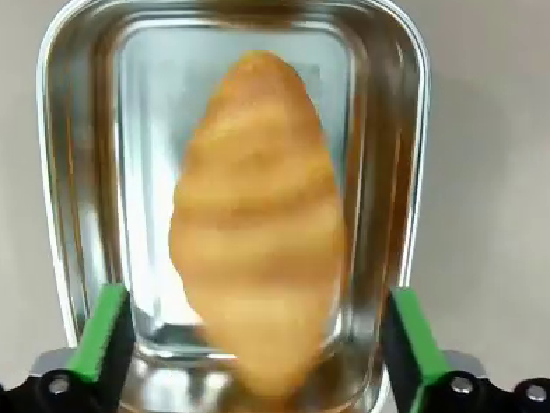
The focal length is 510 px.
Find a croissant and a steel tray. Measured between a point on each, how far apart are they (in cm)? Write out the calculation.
Croissant: at (259, 216), depth: about 17.4 cm
Steel tray: at (81, 226), depth: about 18.7 cm
Gap in the image plane: about 6.9 cm
Depth gap = 18.7 - 17.4 = 1.3 cm
Distance = sqrt(gap in the image plane^2 + depth gap^2) = sqrt(6.9^2 + 1.3^2) = 7.0 cm
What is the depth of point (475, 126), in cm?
21.8
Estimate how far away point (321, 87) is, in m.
0.206
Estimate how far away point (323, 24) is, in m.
0.197
